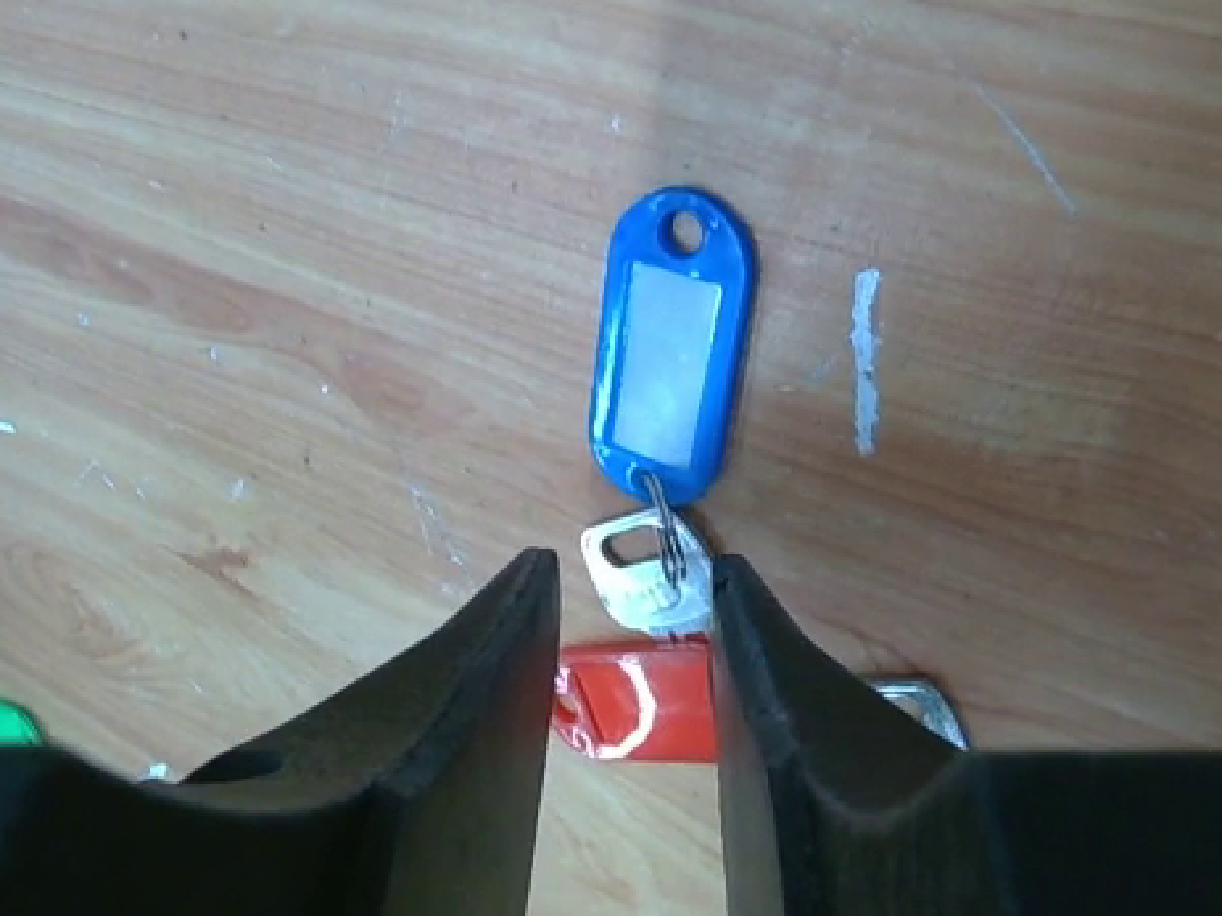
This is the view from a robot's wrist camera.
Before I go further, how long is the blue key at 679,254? 46 millimeters, roughly.
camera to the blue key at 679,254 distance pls Depth: 144 millimeters.
